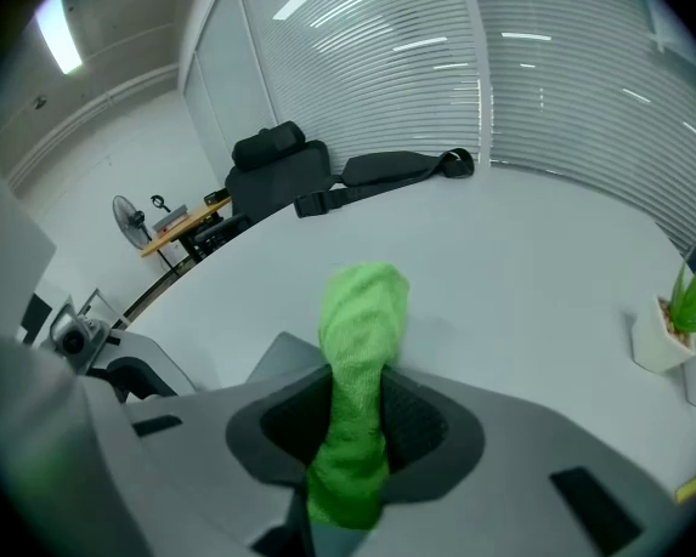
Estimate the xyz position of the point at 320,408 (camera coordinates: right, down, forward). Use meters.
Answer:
(-0.015, 0.066, 0.081)

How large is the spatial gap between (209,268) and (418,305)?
15.19 inches

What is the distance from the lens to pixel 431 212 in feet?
0.884

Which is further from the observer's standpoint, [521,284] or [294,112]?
[294,112]

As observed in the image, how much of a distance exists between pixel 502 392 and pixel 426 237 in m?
0.190

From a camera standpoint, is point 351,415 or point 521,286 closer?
point 351,415

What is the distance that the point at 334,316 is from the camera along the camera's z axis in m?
0.111

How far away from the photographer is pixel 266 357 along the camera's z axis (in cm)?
13.4

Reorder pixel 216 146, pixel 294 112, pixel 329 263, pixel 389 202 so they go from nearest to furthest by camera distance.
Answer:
1. pixel 329 263
2. pixel 389 202
3. pixel 294 112
4. pixel 216 146

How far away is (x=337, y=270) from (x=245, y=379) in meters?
0.147

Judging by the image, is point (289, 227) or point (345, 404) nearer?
point (345, 404)

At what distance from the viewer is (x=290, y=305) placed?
0.192 metres

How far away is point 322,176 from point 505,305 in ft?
2.930

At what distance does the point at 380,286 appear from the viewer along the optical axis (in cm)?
11.4

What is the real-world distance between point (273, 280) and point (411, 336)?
0.598ft

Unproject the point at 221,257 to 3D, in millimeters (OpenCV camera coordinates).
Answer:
(-267, -43, 345)

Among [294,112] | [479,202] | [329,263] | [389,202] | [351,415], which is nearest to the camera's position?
[351,415]

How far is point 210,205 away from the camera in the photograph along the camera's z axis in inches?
48.85

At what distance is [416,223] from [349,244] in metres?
0.105

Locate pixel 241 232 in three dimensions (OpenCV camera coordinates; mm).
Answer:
(-491, -210, 766)

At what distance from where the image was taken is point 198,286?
11.08 inches

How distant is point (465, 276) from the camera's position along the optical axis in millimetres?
161

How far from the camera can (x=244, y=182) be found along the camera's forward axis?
80.0cm
